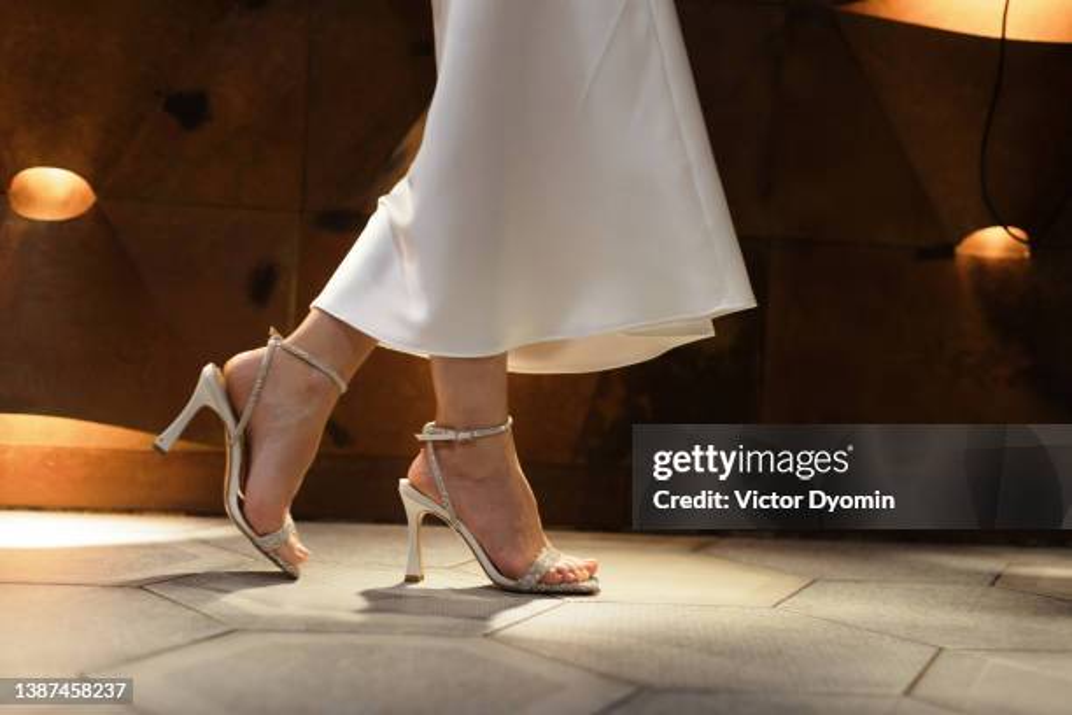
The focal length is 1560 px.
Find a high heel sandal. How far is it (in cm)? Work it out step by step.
Location: (237, 440)
Endpoints: (268, 328), (275, 565)
Apparent span = √((275 − 268)² + (565 − 328)²) = 237 px
Real span ≈ 21.0 cm
Depth = focal length × real span / apparent span = 1560 × 21.0 / 237 = 138.2 cm
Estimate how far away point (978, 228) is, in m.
1.856
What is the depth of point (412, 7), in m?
1.806
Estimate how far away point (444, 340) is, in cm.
135.7
